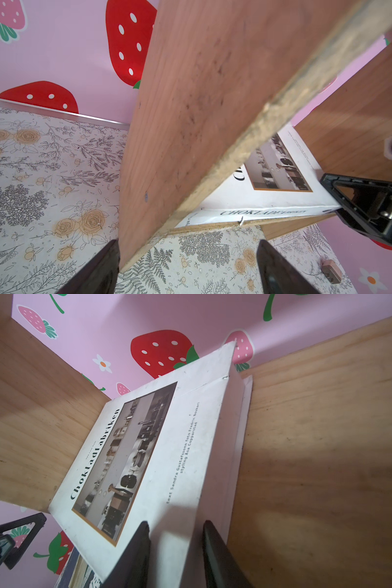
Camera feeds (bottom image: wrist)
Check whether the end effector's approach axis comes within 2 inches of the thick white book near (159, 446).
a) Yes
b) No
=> a
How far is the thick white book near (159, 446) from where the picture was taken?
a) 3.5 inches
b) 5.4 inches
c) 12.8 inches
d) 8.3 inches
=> b
